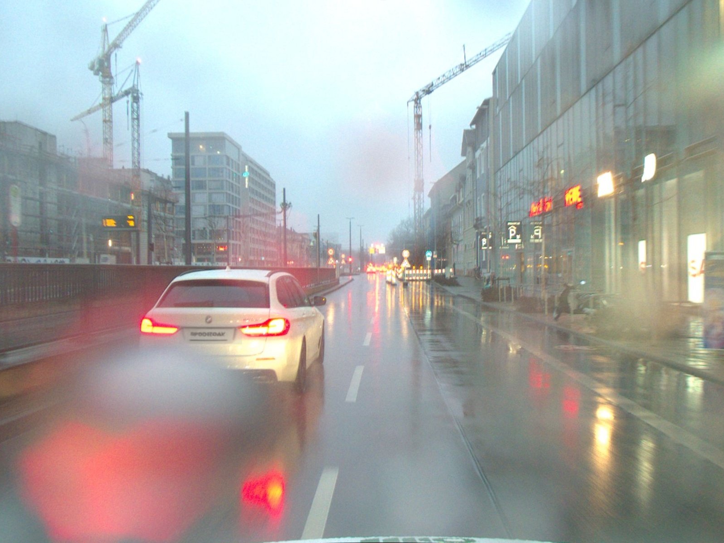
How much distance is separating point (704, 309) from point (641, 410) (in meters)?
4.96

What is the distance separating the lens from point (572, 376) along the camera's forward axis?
10.8 metres

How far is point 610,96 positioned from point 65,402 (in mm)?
14429

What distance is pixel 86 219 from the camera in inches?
1065

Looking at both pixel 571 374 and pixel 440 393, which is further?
pixel 440 393

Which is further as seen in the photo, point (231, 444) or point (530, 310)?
point (530, 310)

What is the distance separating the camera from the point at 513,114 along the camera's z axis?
53626 millimetres

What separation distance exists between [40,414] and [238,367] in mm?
1947

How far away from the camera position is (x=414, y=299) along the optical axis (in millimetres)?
77817

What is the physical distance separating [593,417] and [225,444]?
401 centimetres

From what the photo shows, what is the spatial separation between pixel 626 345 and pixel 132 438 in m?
11.8

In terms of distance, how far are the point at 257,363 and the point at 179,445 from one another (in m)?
1.04

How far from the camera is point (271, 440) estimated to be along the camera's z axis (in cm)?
718

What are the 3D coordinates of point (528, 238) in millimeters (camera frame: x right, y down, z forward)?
(11216, -2098, 49053)

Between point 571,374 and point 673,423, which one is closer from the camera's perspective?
point 673,423

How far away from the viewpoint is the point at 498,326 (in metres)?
36.5

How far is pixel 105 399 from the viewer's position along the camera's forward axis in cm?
712

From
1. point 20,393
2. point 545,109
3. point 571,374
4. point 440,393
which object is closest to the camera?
point 20,393

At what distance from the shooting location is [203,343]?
725 centimetres

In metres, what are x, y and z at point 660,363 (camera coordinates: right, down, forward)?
(5.23, 1.53, 12.68)

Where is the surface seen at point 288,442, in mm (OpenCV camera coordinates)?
(-712, 1594, 7156)

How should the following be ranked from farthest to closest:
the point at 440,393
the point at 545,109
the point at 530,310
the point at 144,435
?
1. the point at 440,393
2. the point at 545,109
3. the point at 530,310
4. the point at 144,435

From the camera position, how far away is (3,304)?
25.3 feet
